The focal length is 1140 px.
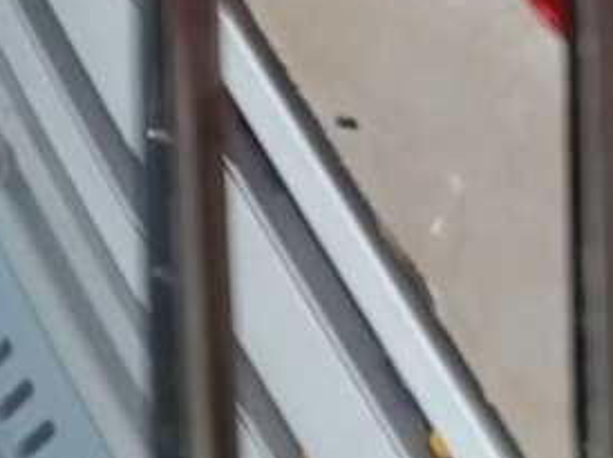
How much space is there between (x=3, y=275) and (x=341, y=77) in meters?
0.107

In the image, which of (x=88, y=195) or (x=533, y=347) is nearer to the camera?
(x=533, y=347)

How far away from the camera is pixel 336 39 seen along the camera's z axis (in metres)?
0.200

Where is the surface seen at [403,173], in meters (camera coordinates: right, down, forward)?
(0.017, -0.010, 0.195)

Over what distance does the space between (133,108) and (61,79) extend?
0.024 m

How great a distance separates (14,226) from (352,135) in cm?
9.7

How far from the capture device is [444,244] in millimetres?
193

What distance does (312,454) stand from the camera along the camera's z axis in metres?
0.217

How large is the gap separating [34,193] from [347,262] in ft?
0.276

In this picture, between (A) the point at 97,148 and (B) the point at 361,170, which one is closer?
(B) the point at 361,170

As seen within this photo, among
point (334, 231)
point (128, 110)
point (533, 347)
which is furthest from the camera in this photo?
point (128, 110)

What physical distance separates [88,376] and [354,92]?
0.096 metres

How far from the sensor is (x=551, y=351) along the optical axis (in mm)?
183

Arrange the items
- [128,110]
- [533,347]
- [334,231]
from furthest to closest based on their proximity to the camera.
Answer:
[128,110] → [334,231] → [533,347]

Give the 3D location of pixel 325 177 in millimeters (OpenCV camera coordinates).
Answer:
(3, -9, 206)

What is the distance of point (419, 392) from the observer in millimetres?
200

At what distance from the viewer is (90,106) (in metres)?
0.242

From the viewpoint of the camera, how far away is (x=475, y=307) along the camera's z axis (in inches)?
7.51

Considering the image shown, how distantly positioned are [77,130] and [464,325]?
9.8cm

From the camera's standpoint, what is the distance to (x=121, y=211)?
237mm

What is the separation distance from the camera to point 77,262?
0.814 feet

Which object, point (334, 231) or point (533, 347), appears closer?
point (533, 347)

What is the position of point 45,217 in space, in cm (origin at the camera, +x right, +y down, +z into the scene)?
(-5.8, -0.2, 25.2)
